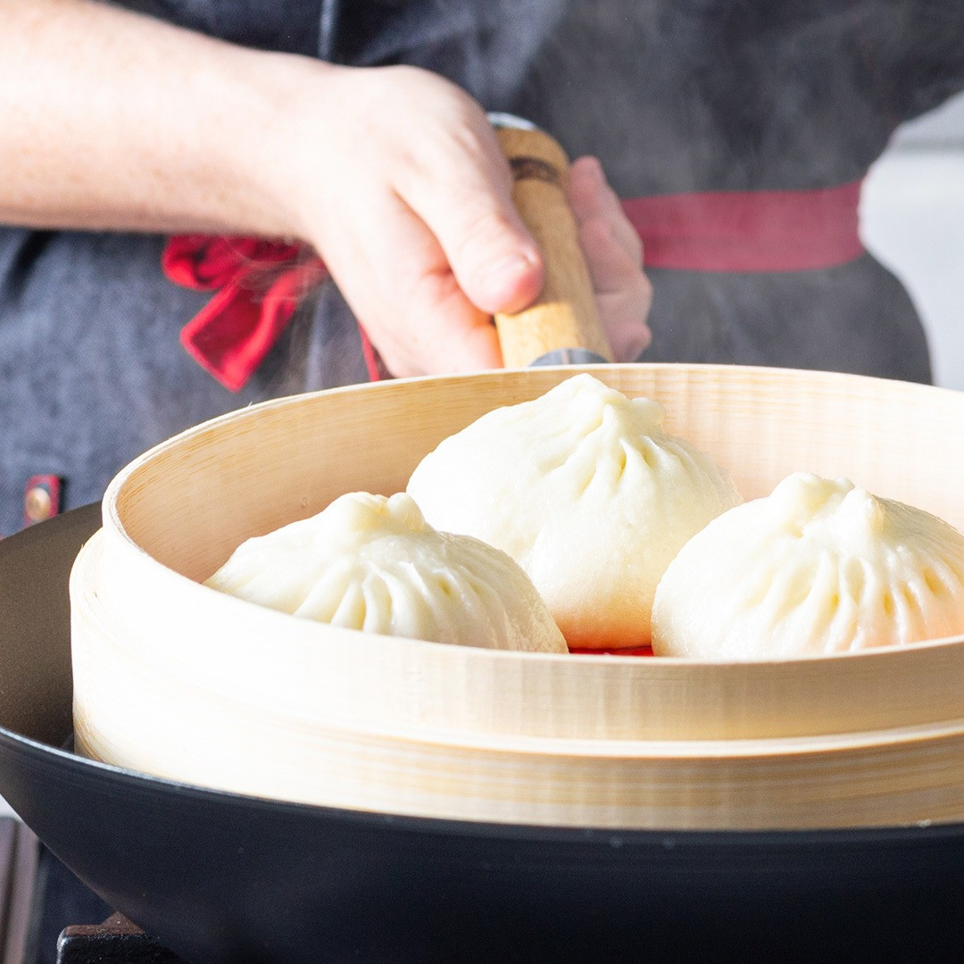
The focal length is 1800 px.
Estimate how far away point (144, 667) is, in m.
0.450
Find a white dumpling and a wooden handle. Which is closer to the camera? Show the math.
White dumpling: at (393, 577), depth ≈ 46.0 cm
Wooden handle: at (557, 253), depth ≈ 65.9 cm
Depths: 46.0 < 65.9
Closer to the camera: white dumpling
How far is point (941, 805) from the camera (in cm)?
42.5
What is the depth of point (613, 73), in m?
0.840
